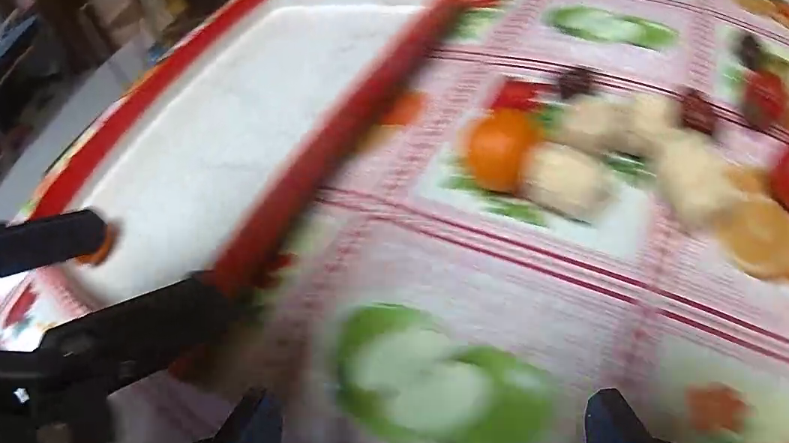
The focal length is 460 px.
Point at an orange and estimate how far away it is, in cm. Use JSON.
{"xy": [500, 140], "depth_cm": 17.3}
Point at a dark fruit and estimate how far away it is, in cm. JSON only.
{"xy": [575, 82], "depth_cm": 20.6}
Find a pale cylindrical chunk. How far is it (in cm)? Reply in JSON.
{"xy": [563, 177], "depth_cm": 16.7}
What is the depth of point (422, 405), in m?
0.153
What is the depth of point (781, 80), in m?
0.168
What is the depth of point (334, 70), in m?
0.273
